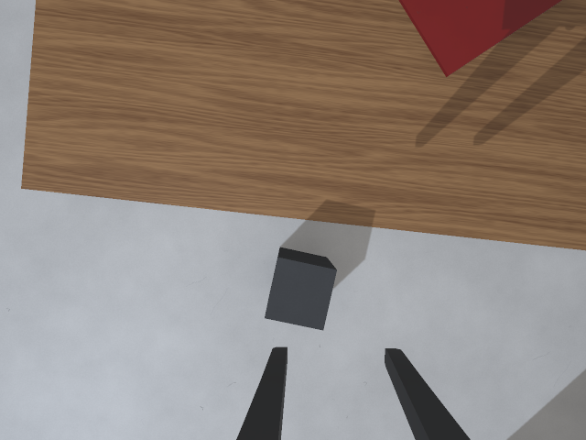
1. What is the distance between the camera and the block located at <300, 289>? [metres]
0.165 m
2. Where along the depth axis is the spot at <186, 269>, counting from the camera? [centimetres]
20.7 cm
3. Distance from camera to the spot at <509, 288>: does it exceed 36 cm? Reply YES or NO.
NO
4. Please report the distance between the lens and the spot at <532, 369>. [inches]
8.4 in
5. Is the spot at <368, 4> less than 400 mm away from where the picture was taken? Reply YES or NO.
YES
